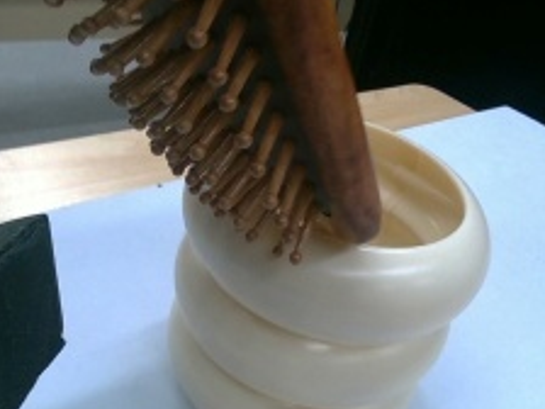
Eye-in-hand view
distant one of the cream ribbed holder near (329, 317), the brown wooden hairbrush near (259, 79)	cream ribbed holder
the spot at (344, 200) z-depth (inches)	5
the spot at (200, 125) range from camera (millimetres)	96
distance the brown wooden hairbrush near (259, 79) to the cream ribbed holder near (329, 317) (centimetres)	8
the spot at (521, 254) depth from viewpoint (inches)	13
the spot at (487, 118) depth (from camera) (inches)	20
